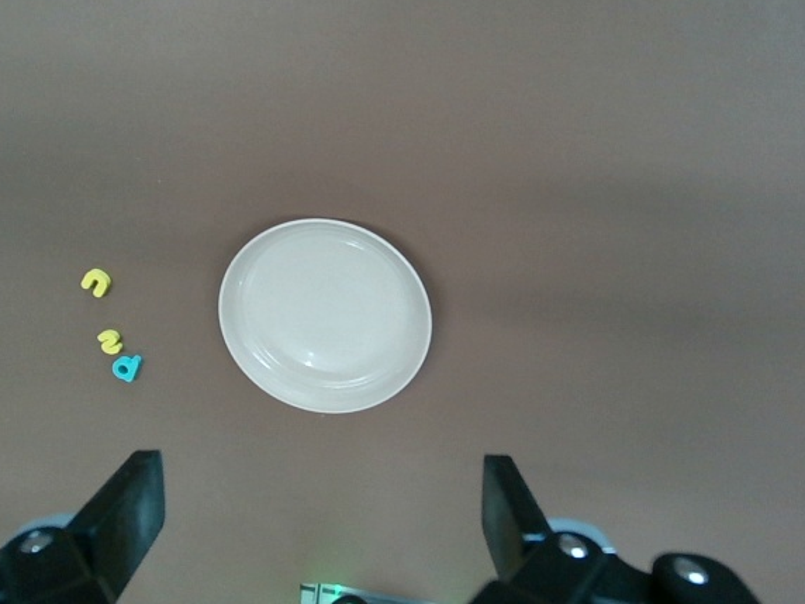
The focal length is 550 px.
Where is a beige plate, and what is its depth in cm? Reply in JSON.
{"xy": [325, 316], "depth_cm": 52.0}
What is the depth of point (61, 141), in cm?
49.5
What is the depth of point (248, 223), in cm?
50.1
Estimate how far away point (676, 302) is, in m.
0.478
